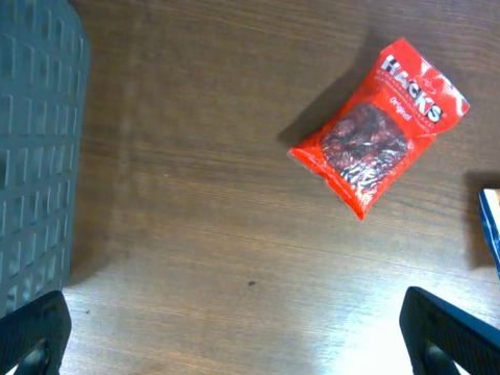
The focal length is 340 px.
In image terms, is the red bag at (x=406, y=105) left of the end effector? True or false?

false

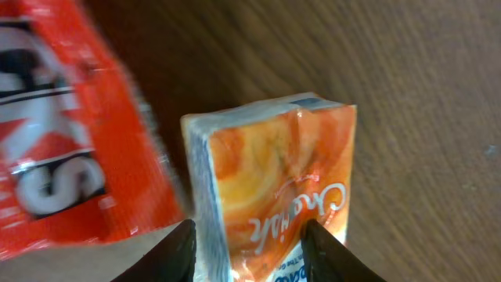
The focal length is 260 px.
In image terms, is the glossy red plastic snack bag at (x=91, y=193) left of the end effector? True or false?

true

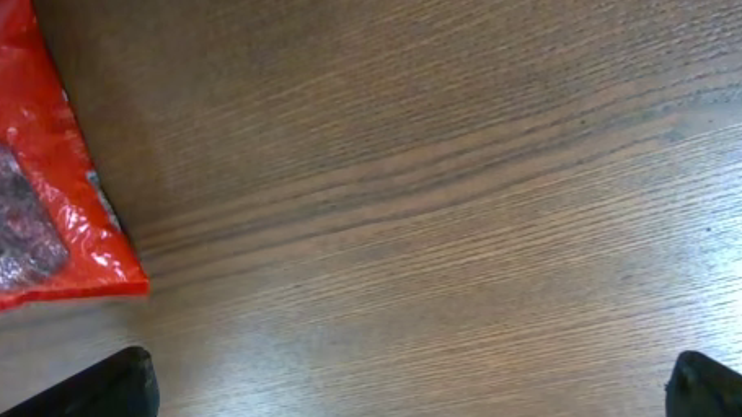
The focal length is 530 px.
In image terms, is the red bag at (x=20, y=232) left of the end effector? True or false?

true

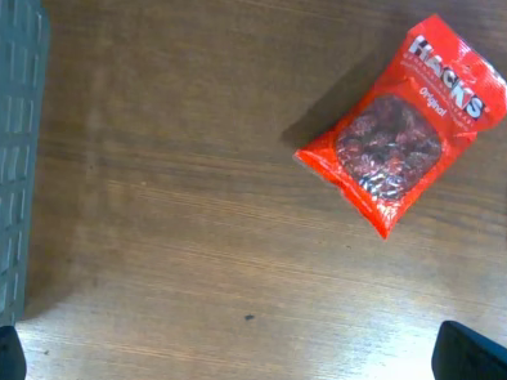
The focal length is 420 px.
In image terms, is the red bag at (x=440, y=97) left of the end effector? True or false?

false

